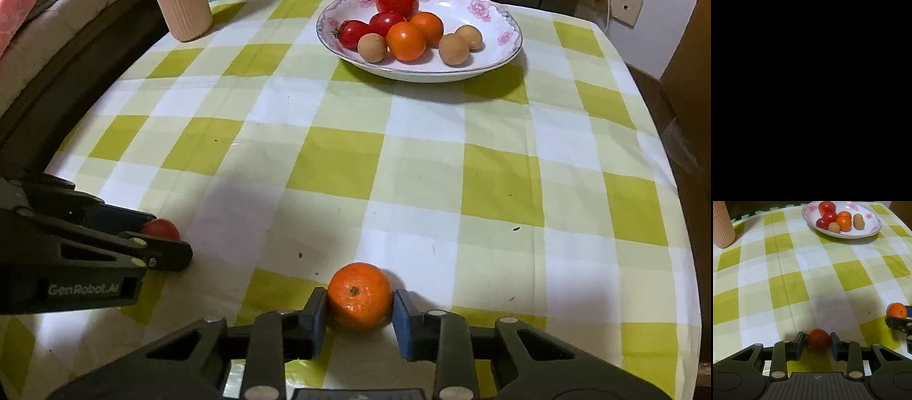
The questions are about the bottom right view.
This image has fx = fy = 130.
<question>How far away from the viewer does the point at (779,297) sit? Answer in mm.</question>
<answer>194 mm from the camera.</answer>
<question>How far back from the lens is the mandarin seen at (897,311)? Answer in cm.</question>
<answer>The camera is 16.3 cm from the mandarin seen at (897,311).</answer>
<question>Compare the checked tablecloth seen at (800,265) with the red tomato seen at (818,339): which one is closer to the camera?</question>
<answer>It looks like the red tomato is nearer.</answer>
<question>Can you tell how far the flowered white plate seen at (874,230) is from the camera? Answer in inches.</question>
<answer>I'd say 9.2 in.</answer>
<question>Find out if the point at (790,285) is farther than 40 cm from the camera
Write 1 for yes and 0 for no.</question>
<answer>0</answer>
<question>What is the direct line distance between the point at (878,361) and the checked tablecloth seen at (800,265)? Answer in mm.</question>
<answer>It comes to 191 mm.</answer>
